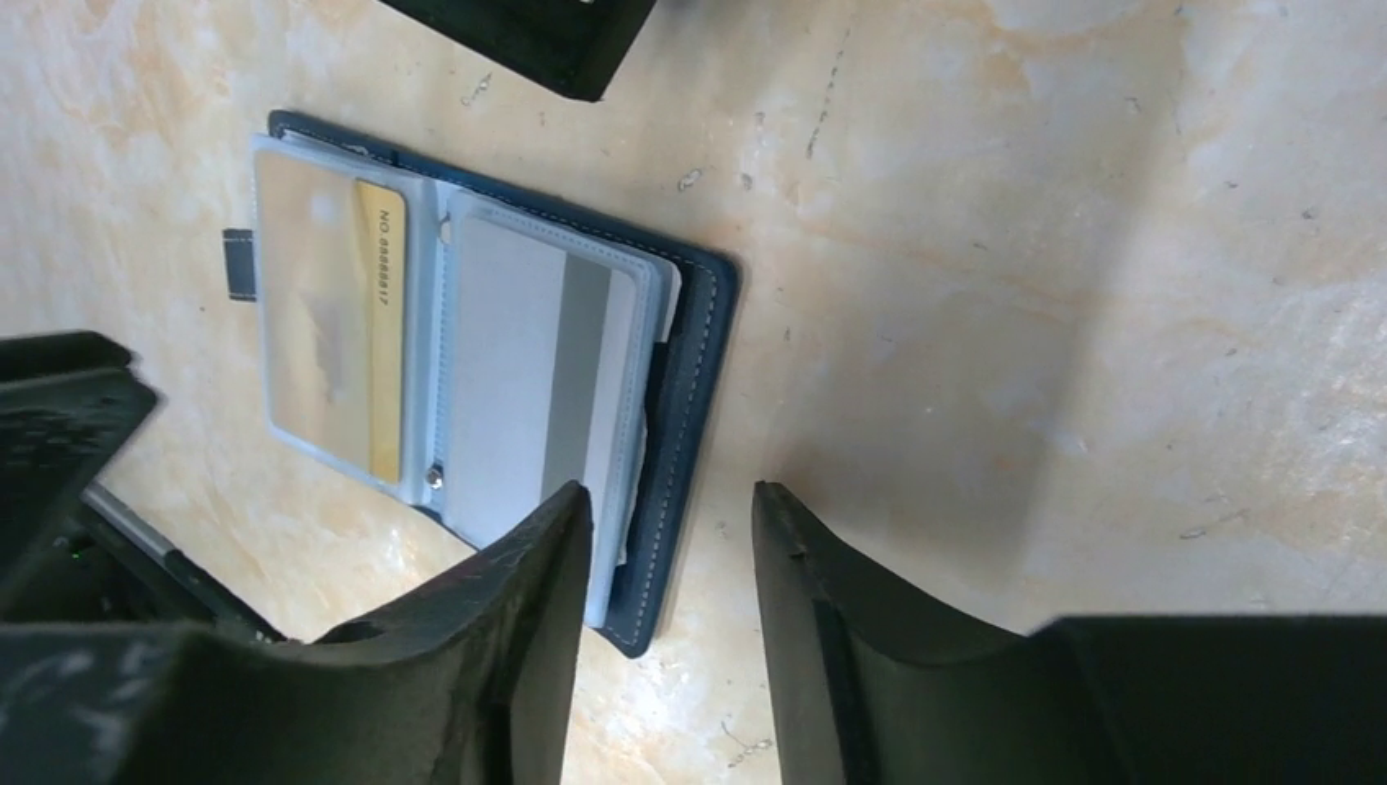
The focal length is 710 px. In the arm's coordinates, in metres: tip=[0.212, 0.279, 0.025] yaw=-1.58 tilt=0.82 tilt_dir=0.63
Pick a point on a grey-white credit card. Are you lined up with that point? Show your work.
Grey-white credit card: pixel (532, 376)
Going straight down, the gripper lands at: (707, 476)
Offset right in the image ≈ -0.041 m
Offset up in the image ≈ 0.020 m
Image right, in the arm's axes = (cos(yaw), sin(yaw)) = (cos(-1.58), sin(-1.58)) = (-0.009, -1.000)
Image up, in the arm's axes = (-sin(yaw), cos(yaw)) = (1.000, -0.009)
Move = offset right × image right + offset up × image up = -0.041 × (-0.009, -1.000) + 0.020 × (1.000, -0.009) = (0.020, 0.041) m
New position = tip + move = (0.212, 0.279) + (0.020, 0.041) = (0.232, 0.320) m
Length of the move = √(0.020² + 0.041²) = 0.046 m
Lined up (within 0.02 m)? 0.046 ≥ 0.02, so no
